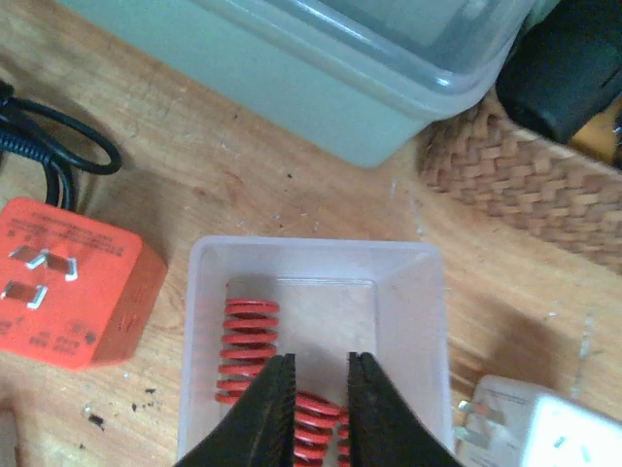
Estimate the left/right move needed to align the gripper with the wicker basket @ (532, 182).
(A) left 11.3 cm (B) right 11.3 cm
B
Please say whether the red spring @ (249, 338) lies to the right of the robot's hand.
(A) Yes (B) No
B
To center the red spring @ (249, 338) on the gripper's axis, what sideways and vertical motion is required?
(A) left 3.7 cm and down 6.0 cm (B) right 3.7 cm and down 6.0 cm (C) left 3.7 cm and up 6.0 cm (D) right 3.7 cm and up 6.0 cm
A
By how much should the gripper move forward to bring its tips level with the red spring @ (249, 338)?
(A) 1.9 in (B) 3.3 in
B
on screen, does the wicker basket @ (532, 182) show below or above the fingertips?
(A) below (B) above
B
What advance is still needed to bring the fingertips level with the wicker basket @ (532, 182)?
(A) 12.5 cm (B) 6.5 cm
A
